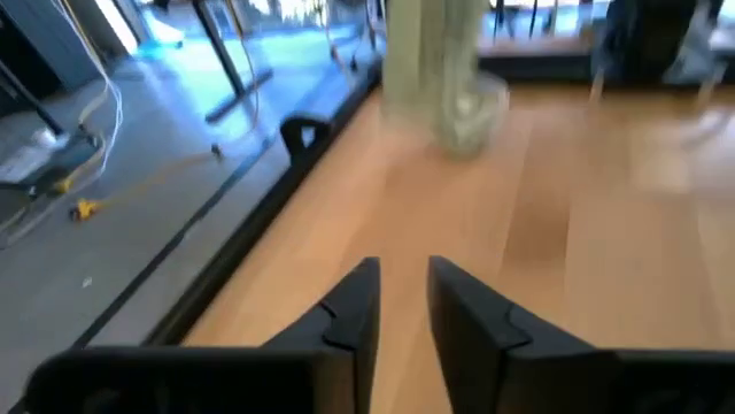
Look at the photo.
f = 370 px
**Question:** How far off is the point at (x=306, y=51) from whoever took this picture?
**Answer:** 10.1 feet

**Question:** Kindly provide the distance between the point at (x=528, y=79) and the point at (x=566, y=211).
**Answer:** 0.8 feet

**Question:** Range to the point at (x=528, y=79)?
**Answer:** 1.6 feet

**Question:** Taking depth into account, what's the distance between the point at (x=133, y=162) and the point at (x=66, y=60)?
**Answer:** 5.7 feet

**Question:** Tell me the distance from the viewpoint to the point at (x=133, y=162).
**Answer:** 8.0 feet

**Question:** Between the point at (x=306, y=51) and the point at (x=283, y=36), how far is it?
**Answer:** 1.8 feet

